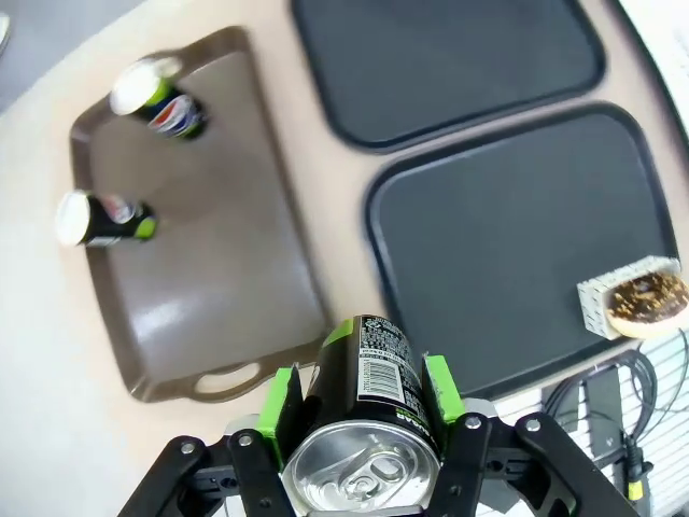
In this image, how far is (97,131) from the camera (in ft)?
1.430

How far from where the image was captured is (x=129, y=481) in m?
0.475

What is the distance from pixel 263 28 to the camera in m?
0.397

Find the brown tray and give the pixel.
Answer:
(214, 269)

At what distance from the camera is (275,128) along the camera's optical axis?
0.399m

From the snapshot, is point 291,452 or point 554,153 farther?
point 554,153

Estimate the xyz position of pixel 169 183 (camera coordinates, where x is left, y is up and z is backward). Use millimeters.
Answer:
(204, 94, -419)

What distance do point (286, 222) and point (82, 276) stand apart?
0.312 m

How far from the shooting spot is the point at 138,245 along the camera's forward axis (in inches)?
16.96

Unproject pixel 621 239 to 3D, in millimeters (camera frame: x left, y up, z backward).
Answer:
(-300, 26, -346)

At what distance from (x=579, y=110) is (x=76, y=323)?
69.6 centimetres

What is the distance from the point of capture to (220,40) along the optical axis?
39.0 centimetres

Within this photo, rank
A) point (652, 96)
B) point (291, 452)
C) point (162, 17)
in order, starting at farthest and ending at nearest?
point (162, 17)
point (652, 96)
point (291, 452)

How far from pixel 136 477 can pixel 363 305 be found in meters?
0.447

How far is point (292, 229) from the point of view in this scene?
39.9 centimetres

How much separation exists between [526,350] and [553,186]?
172mm

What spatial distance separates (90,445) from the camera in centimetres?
48.3

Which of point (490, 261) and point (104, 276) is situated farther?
point (104, 276)
